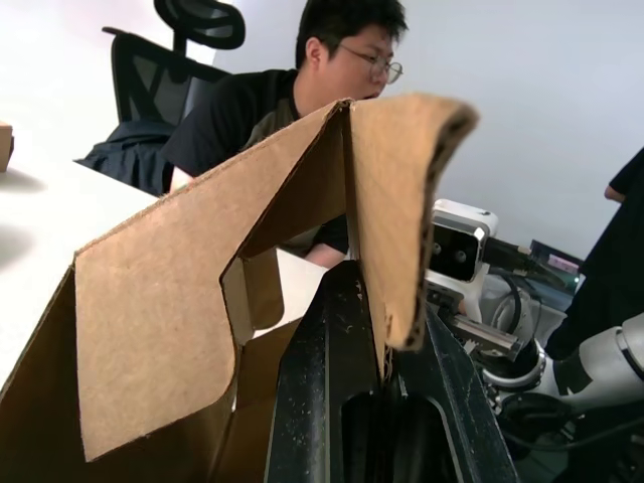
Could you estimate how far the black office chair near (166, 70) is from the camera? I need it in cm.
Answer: 108.3
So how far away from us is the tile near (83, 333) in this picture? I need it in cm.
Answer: not in the image
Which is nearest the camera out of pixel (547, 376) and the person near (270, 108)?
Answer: pixel (547, 376)
